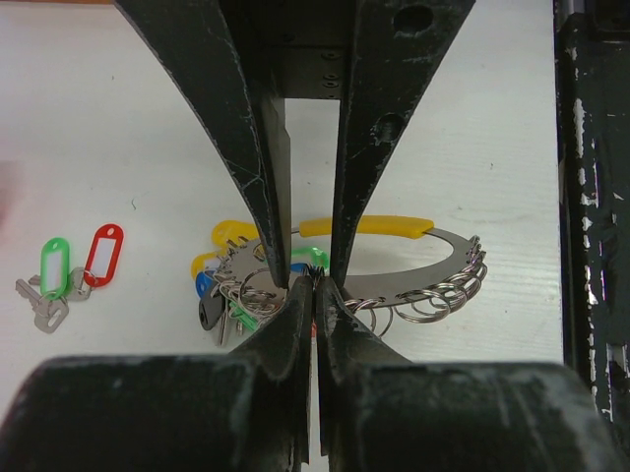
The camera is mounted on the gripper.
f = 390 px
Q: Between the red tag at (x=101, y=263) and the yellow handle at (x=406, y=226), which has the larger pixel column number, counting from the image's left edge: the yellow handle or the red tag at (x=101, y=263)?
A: the yellow handle
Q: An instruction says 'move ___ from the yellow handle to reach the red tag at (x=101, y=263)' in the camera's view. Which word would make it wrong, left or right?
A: right
